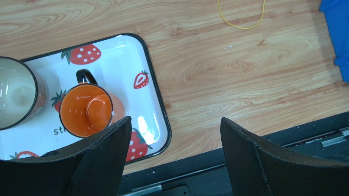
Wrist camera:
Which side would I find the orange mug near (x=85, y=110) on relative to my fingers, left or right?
left
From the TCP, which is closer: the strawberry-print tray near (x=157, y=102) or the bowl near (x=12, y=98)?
the strawberry-print tray
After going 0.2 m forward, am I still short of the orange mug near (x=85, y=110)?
no
